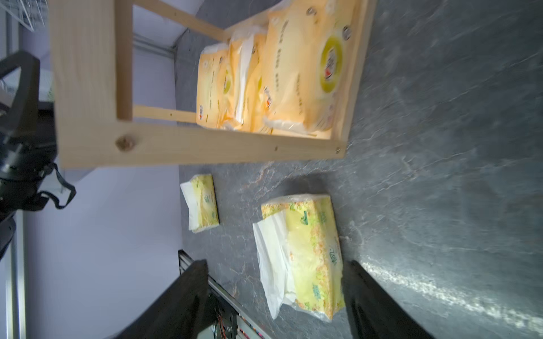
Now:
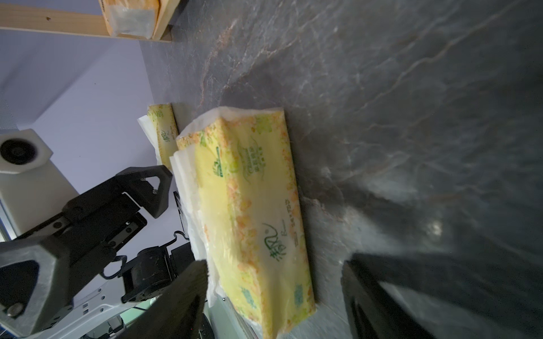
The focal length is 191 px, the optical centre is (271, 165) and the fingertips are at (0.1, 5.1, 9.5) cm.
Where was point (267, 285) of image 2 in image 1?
[330, 278]
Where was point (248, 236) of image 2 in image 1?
[323, 251]
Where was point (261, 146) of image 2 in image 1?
[324, 211]
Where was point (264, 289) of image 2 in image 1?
[329, 280]
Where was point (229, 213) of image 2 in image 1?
[311, 242]
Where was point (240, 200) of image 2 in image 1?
[320, 234]
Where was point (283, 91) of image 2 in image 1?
[328, 187]
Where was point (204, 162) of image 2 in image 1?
[293, 218]
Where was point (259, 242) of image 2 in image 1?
[327, 254]
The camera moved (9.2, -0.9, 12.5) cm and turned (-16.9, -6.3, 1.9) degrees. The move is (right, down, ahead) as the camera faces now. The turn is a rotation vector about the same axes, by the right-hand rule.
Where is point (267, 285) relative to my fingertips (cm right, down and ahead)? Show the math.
Match in image 1: (330, 278)
Lens distortion: small
Corrected for the turn = (330, 278) rotated by (16.9, 6.3, -1.9) degrees = (348, 212)
Disparity in x = 348 - 267 = 81 px
Pixels from centre = 348 - 271 = 77 px
Depth = (focal length × move right - pixels from centre × move ahead) / disparity = (191 × 9.2 - 77 × 12.5) / 81 = (1757.2 - 962.5) / 81 = 794.7 / 81 = 9.8 cm
Right of the camera ≈ -0.2 cm
Down from the camera ≈ 5.8 cm
Offset = (right, down, depth) - fingertips = (-0.2, 5.8, 9.8) - (0.1, 5.1, 9.5) = (-0.3, 0.7, 0.3) cm
Would closing now pinch that exact spot? yes
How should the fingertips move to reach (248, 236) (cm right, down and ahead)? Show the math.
Match in image 1: (323, 251)
Lens distortion: small
Corrected for the turn = (323, 251) rotated by (16.9, 6.3, -1.9) degrees = (343, 189)
Disparity in x = 343 - 248 = 95 px
Pixels from centre = 343 - 271 = 72 px
Depth = (focal length × move right - pixels from centre × move ahead) / disparity = (191 × 9.2 - 72 × 12.5) / 95 = (1757.2 - 900) / 95 = 857.2 / 95 = 9.0 cm
Right of the camera ≈ -1.1 cm
Down from the camera ≈ 3.2 cm
Offset = (right, down, depth) - fingertips = (-1.1, 3.2, 9.0) - (0.1, 5.1, 9.5) = (-1.2, -1.9, -0.5) cm
Would closing now pinch that exact spot? no
